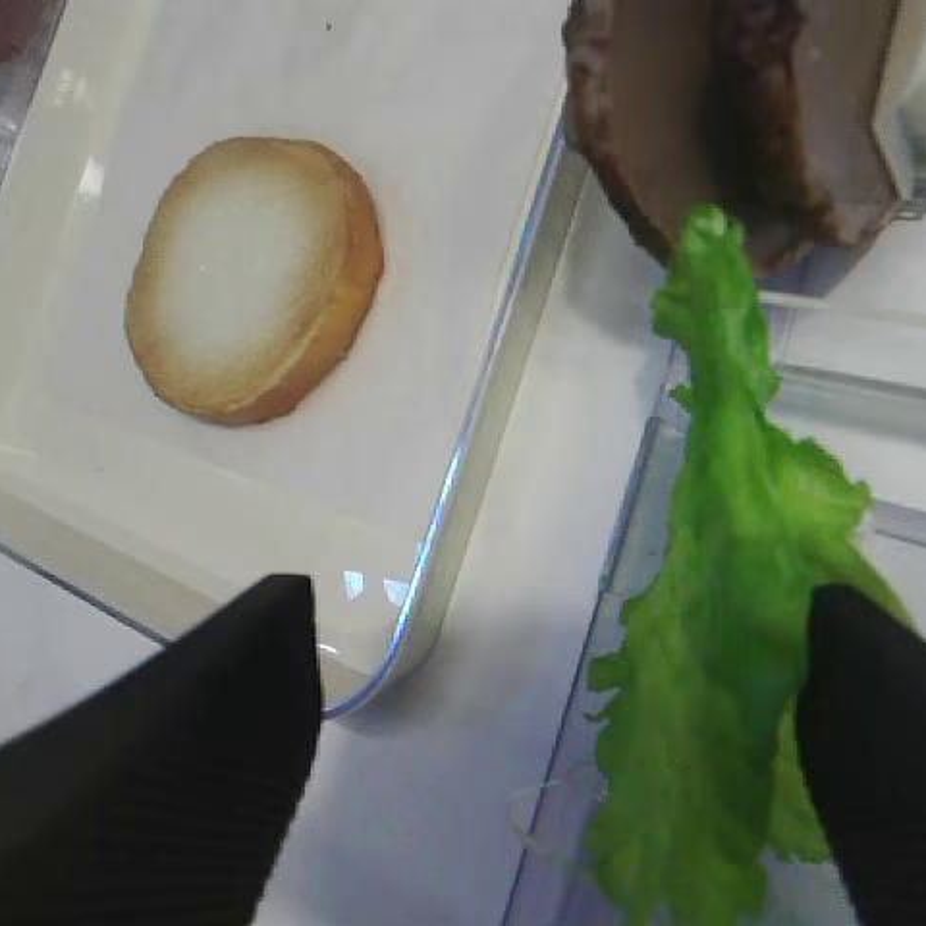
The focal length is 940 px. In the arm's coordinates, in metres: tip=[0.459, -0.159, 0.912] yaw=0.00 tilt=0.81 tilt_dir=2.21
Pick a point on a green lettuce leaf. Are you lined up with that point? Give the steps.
Green lettuce leaf: pixel (697, 757)
Going straight down, the gripper lands at: (817, 643)
Offset right in the image ≈ 0.007 m, after correcting for the viewing angle (in raw pixels, the point is left of the landing spot)
Offset up in the image ≈ -0.017 m
Image right, in the arm's axes = (cos(yaw), sin(yaw)) = (cos(0.00), sin(0.00)) = (1.000, 0.000)
Image up, in the arm's axes = (-sin(yaw), cos(yaw)) = (0.000, 1.000)
Move = offset right × image right + offset up × image up = 0.007 × (1.000, 0.000) + (-0.017) × (0.000, 1.000) = (0.007, -0.017) m
New position = tip + move = (0.459, -0.159) + (0.007, -0.017) = (0.466, -0.176) m
Distance to move = √(0.007² + (-0.017)²) = 0.018 m
Lined up (within 0.02 m)? 0.018 < 0.02, so yes
